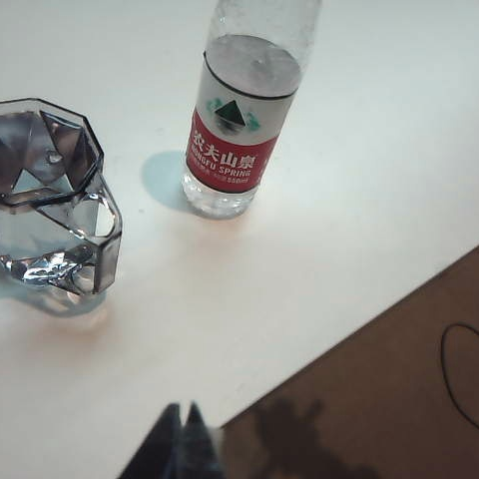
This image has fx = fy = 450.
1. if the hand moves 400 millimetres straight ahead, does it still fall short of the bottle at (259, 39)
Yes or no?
no
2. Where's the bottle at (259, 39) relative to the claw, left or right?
Right.
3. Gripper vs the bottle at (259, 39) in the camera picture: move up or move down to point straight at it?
Up, toward the bottle at (259, 39).
